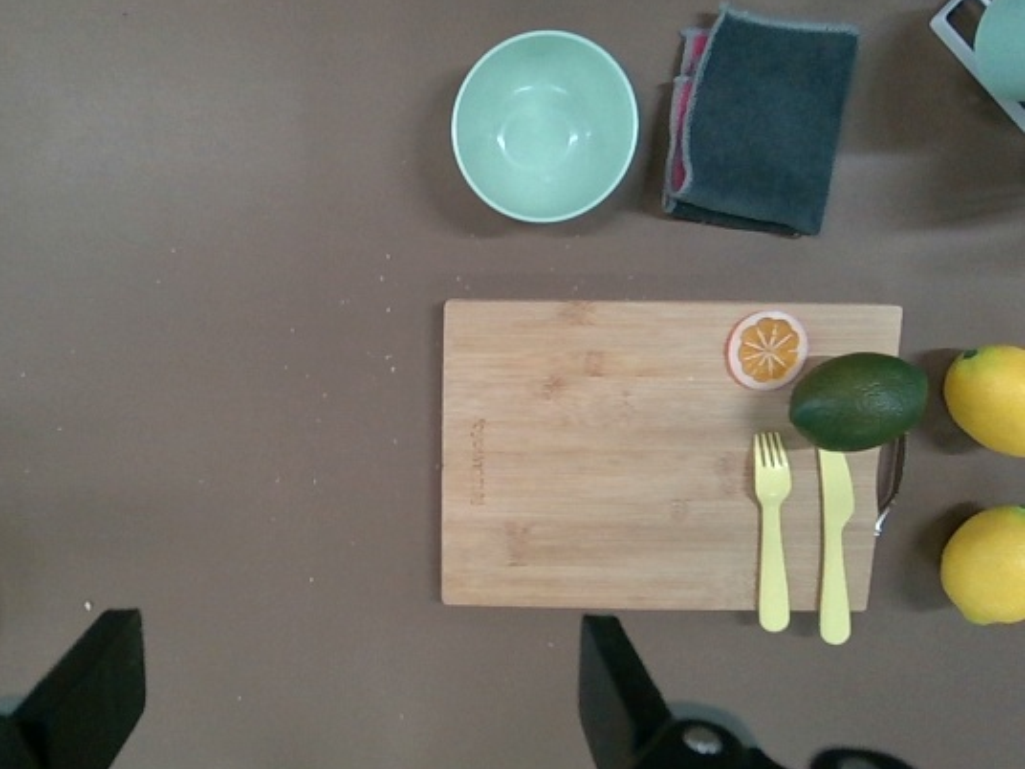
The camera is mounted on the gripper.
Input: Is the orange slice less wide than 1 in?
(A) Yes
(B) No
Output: (B)
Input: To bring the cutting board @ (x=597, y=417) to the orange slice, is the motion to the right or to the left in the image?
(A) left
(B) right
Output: (B)
